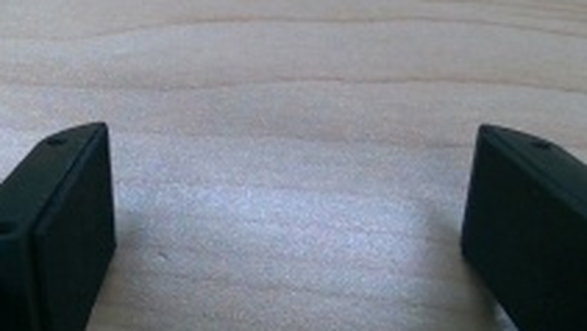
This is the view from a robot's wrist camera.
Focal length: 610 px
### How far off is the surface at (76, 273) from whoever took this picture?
7.4 cm

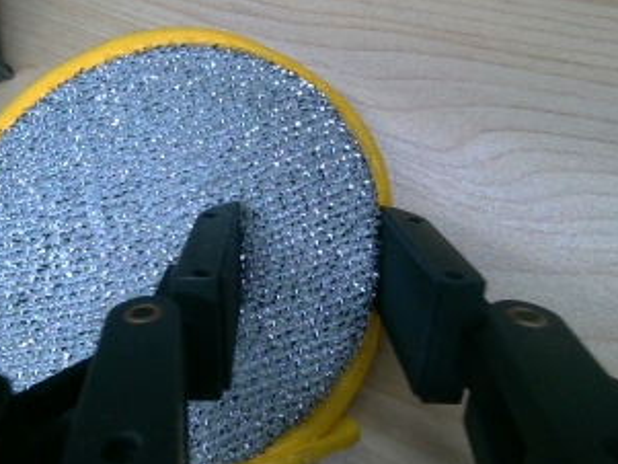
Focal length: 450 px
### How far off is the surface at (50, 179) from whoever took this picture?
10.2 cm

